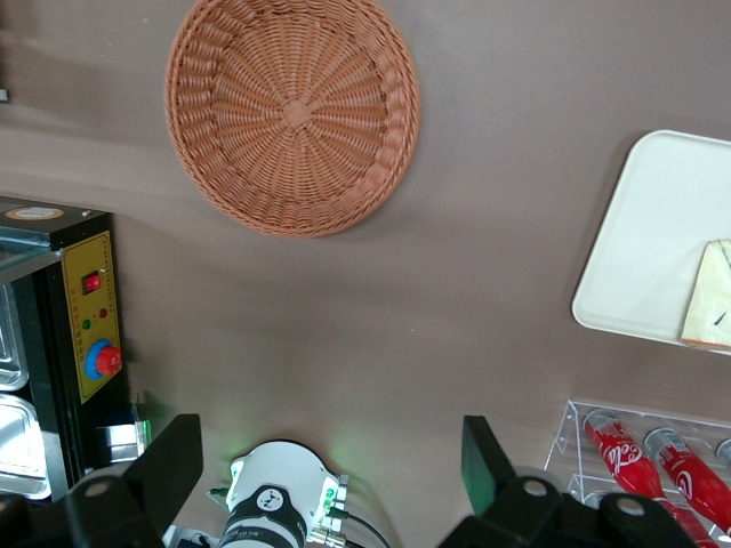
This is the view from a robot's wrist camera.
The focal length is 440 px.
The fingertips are 45 centimeters off the table.
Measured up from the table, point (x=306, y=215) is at 3 centimeters.
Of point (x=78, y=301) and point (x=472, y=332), point (x=472, y=332) is lower.
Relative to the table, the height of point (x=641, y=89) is 0 centimeters.
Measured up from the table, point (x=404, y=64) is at 5 centimeters.
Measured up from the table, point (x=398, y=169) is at 5 centimeters.
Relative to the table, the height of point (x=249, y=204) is 3 centimeters.
